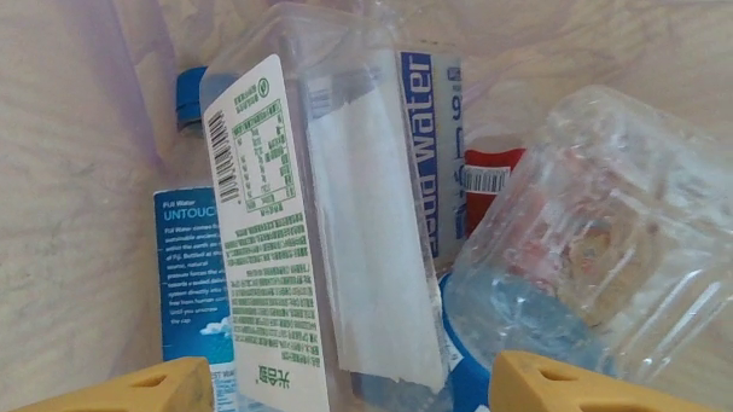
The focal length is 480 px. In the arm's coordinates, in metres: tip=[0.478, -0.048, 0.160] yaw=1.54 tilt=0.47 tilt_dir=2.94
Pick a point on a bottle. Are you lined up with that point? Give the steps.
Bottle: at (331, 273)
Where the gripper would land: (340, 336)
Gap right in the picture: about -0.003 m
Gap up in the picture: about 0.017 m
Picture right, in the arm's axes = (cos(yaw), sin(yaw)) = (cos(1.54), sin(1.54)) = (0.031, 1.000)
Picture up, in the arm's axes = (-sin(yaw), cos(yaw)) = (-1.000, 0.031)
Move = gap right * picture right + gap up * picture up = -0.003 * (0.031, 1.000) + 0.017 * (-1.000, 0.031) = (-0.017, -0.002) m
New position = tip + move = (0.478, -0.048) + (-0.017, -0.002) = (0.461, -0.050) m
Distance to move = sqrt((-0.017)^2 + (-0.002)^2) = 0.017 m
Lined up (within 0.02 m)? 0.017 < 0.02, so yes
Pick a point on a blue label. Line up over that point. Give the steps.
Blue label: at (192, 276)
Where the gripper would land: (340, 336)
Gap right in the picture: about -0.050 m
Gap up in the picture: about 0.010 m
Picture right, in the arm's axes = (cos(yaw), sin(yaw)) = (cos(1.54), sin(1.54)) = (0.031, 1.000)
Picture up, in the arm's axes = (-sin(yaw), cos(yaw)) = (-1.000, 0.031)
Move = gap right * picture right + gap up * picture up = -0.050 * (0.031, 1.000) + 0.010 * (-1.000, 0.031) = (-0.012, -0.050) m
New position = tip + move = (0.478, -0.048) + (-0.012, -0.050) = (0.466, -0.098) m
Distance to move = sqrt((-0.012)^2 + (-0.050)^2) = 0.051 m
Lined up already (within 0.02 m)? 0.051 >= 0.02, so no
